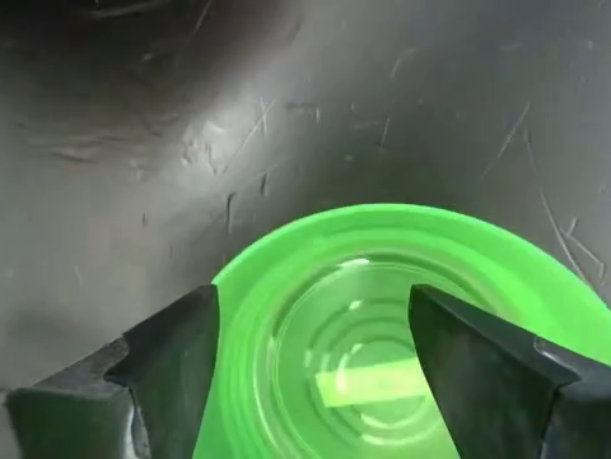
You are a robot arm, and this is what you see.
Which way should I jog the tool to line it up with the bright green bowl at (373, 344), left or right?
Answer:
Right
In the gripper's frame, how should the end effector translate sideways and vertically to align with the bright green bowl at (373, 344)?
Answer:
2.4 cm right and 3.0 cm down
